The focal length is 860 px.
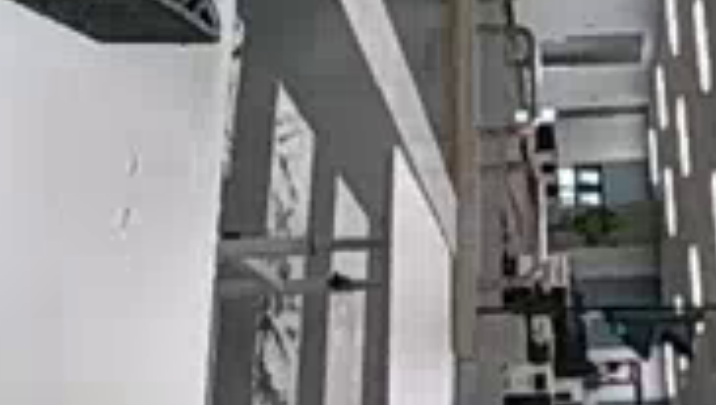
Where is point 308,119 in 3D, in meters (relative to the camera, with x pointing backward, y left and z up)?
(-3.560, 0.176, 0.323)

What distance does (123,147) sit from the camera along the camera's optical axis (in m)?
0.62

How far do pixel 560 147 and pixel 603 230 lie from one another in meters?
1.35

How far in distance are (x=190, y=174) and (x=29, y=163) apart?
197mm

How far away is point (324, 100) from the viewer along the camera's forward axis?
3.79 m

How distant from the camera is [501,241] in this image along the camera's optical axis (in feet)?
28.26

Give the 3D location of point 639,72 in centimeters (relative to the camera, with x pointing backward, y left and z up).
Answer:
(-1169.8, -393.8, 184.5)

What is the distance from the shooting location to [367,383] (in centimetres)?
405.3

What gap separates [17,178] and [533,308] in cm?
755.7

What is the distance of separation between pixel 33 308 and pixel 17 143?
0.297 feet

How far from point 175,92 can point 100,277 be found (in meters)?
0.18

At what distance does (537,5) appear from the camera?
1133.9 cm

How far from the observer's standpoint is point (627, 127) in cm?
1210.6

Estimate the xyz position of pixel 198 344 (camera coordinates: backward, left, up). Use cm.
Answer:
(-69.6, 12.0, -11.2)

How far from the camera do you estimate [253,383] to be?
2784 millimetres

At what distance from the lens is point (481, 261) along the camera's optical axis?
7.78 metres

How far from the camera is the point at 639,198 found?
38.713 ft
